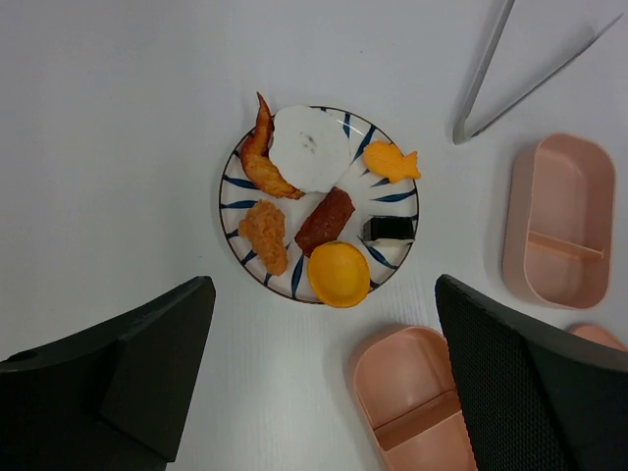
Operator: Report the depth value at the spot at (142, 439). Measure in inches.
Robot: Maybe 3.7in.
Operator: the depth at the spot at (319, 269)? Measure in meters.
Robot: 0.349m.
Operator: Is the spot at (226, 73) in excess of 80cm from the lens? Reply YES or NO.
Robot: NO
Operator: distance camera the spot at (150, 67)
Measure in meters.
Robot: That's 0.393m.
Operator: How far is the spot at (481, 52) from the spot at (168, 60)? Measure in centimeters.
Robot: 36.4cm
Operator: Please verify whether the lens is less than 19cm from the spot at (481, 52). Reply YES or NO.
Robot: NO
